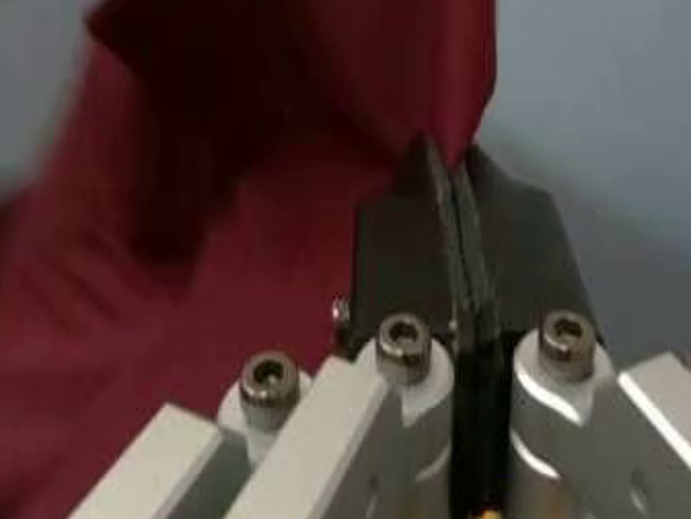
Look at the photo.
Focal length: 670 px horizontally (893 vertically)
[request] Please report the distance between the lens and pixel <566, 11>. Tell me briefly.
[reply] Looks like 52.8 centimetres.
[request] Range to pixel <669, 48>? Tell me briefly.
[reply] 48.7 centimetres.
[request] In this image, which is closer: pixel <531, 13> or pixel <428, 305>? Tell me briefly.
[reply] pixel <428, 305>
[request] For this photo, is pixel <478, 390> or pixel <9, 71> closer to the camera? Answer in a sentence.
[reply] I'd say pixel <478, 390>.
